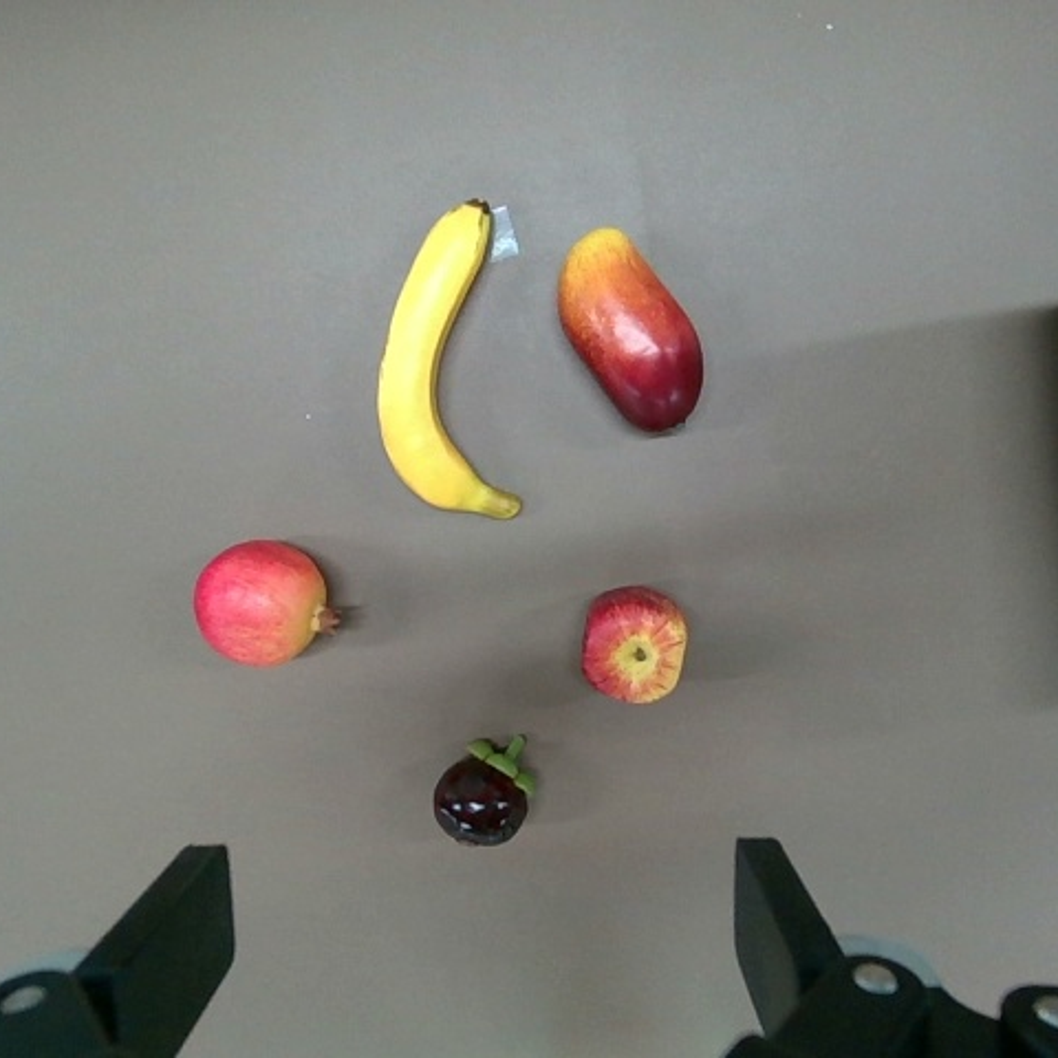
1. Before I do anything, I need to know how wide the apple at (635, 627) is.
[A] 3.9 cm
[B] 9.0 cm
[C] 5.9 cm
[C] 5.9 cm
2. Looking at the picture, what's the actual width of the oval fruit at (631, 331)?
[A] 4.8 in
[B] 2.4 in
[B] 2.4 in
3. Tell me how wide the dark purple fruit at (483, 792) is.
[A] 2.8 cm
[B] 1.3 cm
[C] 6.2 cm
[C] 6.2 cm
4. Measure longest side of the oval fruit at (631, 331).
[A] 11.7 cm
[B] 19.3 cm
[A] 11.7 cm
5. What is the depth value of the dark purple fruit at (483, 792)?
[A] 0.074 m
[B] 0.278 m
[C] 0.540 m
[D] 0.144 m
[C] 0.540 m
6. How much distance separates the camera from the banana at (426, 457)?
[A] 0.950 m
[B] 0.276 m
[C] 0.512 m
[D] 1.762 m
[C] 0.512 m
